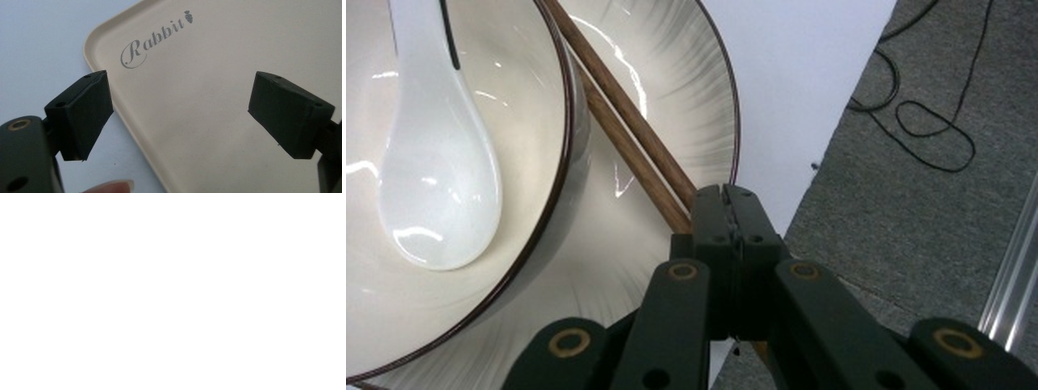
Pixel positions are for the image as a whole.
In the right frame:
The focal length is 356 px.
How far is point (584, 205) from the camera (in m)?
0.145
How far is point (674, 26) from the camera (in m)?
0.143
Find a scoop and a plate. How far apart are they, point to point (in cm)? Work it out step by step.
Scoop: pixel (439, 182), depth ≈ 11.9 cm
Plate: pixel (689, 98), depth ≈ 14.4 cm
Offset in the image plane ≈ 9.2 cm
Depth offset = 14.4 - 11.9 = 2.5 cm
Total distance = sqrt(offset in the image plane^2 + depth offset^2) = sqrt(9.2^2 + 2.5^2) = 9.5 cm
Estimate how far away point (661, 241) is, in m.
0.141
